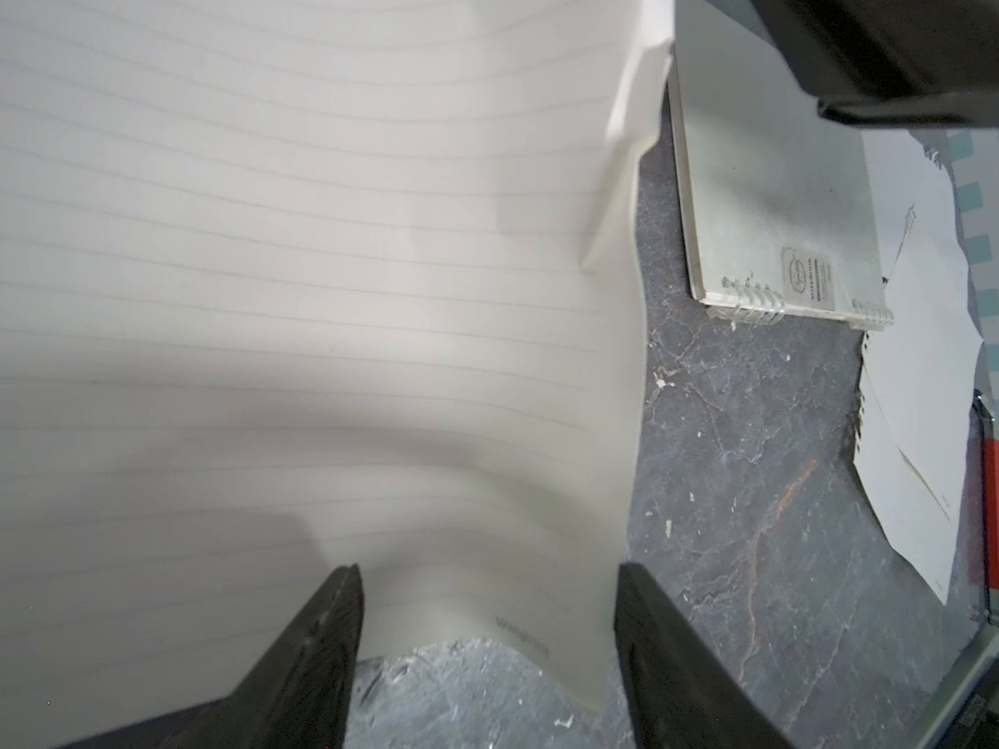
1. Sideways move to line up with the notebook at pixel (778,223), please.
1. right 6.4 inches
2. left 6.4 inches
1. right 6.4 inches
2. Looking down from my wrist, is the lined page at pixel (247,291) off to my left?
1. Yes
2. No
1. Yes
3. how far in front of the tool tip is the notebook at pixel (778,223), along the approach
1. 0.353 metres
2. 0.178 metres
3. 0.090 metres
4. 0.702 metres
2. 0.178 metres
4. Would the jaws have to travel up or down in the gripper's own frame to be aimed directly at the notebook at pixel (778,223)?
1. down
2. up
2. up
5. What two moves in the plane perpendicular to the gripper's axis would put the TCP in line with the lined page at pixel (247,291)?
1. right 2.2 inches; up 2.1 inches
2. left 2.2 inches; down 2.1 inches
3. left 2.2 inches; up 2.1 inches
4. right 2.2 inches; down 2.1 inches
3. left 2.2 inches; up 2.1 inches
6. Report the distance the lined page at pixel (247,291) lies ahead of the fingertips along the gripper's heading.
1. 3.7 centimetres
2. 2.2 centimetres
1. 3.7 centimetres
